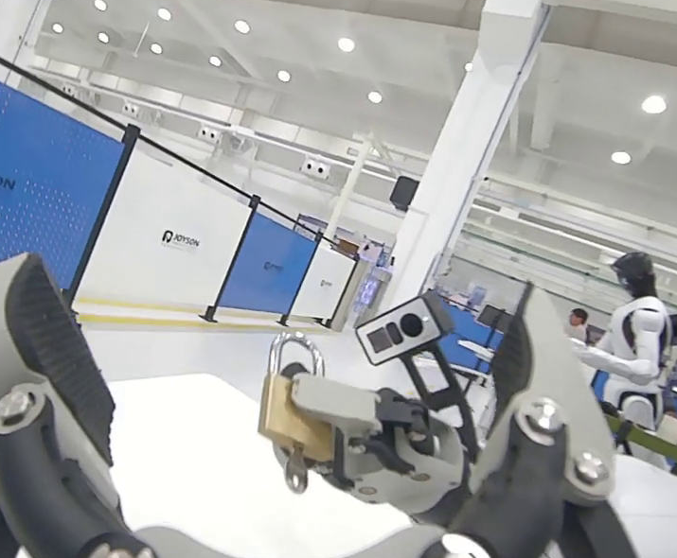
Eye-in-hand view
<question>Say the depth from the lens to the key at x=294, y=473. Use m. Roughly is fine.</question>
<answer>Roughly 0.29m.</answer>
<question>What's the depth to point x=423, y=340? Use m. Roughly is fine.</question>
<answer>Roughly 0.35m.</answer>
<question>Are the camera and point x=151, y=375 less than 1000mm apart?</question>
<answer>No.</answer>
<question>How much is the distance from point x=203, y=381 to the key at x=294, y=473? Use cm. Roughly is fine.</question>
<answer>Roughly 57cm.</answer>
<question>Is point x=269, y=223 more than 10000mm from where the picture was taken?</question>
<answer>No.</answer>
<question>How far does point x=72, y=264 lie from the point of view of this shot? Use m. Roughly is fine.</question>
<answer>Roughly 2.50m.</answer>
